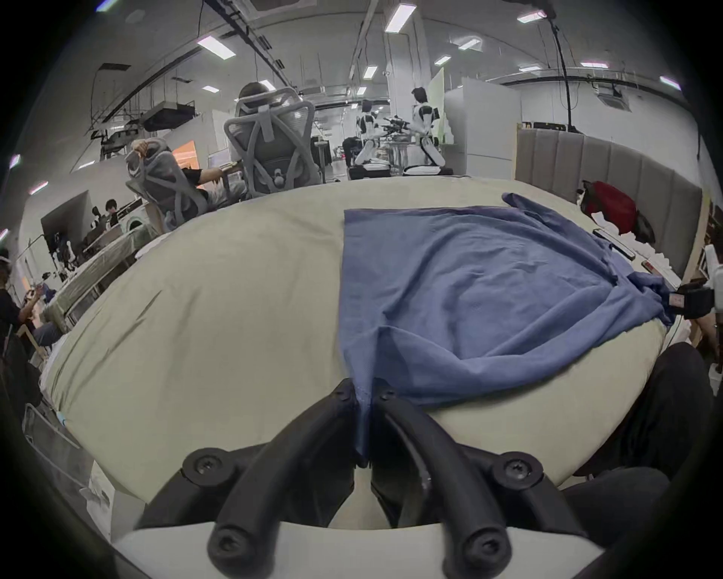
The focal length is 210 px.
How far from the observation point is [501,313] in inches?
6.88

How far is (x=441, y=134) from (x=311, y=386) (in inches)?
152.69

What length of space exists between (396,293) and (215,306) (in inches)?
9.07

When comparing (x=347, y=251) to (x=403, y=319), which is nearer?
(x=403, y=319)

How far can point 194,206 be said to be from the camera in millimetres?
1091

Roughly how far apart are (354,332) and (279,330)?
0.076 meters

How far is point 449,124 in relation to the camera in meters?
2.657

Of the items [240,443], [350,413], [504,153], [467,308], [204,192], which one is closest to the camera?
[350,413]

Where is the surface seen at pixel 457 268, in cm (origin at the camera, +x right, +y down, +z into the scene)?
(11.6, -2.6, 24.3)

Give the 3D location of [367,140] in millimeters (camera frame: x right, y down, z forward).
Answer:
(86, -2513, 3019)

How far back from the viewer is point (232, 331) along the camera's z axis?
202 mm

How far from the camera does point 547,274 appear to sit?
0.704 ft

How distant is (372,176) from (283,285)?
11.939 ft

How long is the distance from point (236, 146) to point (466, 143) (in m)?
2.938

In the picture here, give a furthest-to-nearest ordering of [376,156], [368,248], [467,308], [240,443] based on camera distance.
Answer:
[376,156]
[368,248]
[467,308]
[240,443]

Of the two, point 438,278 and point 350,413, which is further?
point 438,278

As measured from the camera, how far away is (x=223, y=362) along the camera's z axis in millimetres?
170

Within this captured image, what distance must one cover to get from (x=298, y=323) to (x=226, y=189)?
5.345ft

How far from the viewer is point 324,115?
5409 mm

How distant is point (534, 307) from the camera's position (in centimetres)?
17.8

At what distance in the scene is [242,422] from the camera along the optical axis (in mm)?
124

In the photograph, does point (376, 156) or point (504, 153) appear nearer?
point (504, 153)

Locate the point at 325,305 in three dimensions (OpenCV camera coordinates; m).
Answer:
(-0.039, 0.016, 0.225)
